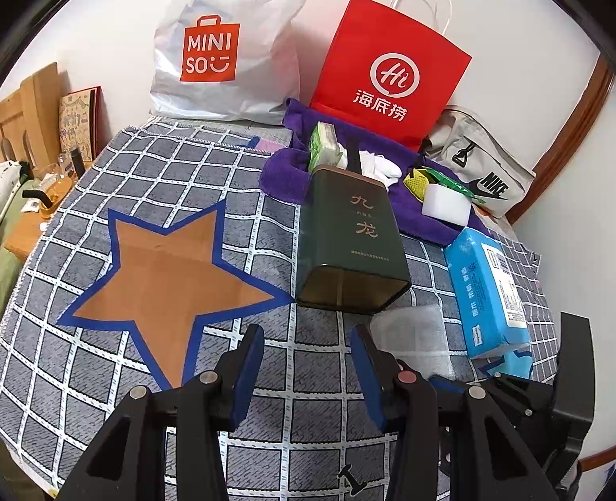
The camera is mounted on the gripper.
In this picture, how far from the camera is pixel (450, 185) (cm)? Approx. 34.0cm
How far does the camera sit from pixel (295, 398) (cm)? Approx. 15.1cm
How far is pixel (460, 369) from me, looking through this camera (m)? Approx. 0.205m
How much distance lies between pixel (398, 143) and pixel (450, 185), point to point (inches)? Approx. 5.2in
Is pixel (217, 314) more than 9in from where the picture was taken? Nope
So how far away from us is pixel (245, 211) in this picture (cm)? Approx. 24.1cm
